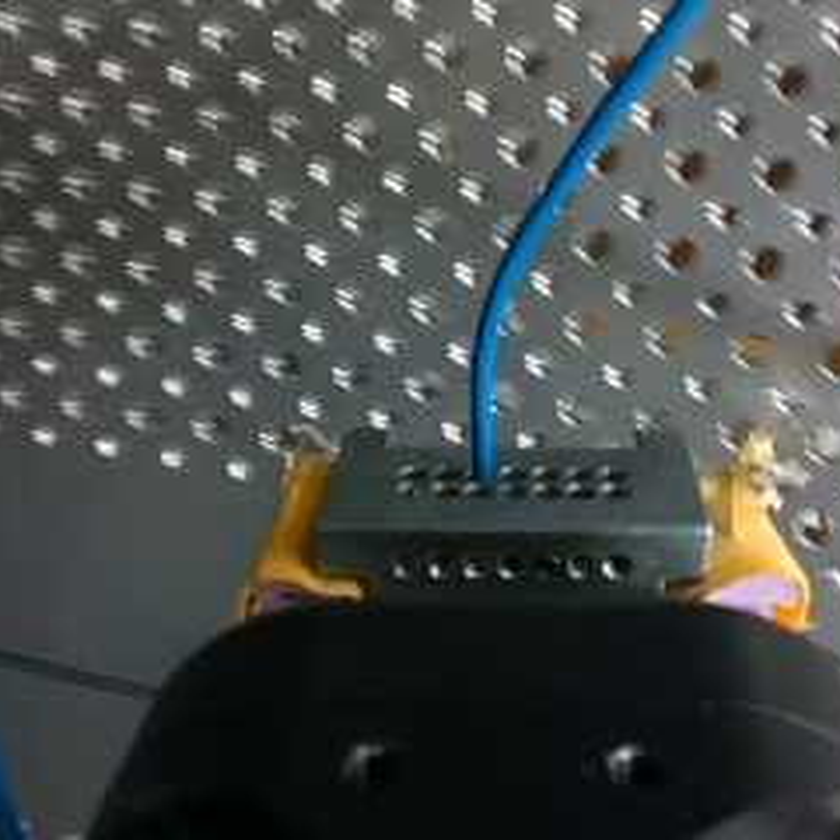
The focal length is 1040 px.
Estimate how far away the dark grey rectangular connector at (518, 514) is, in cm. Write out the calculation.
Physical span ≈ 4.2 cm
Edge pixels: (320, 514), (705, 514)
Span in the image = 705 − 320 = 385 px
Depth = focal length × physical span ÷ span in the image = 1040 × 4.2 ÷ 385 = 11.3 cm
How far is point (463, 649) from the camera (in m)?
0.083
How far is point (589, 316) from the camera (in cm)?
26.1
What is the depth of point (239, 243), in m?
0.280
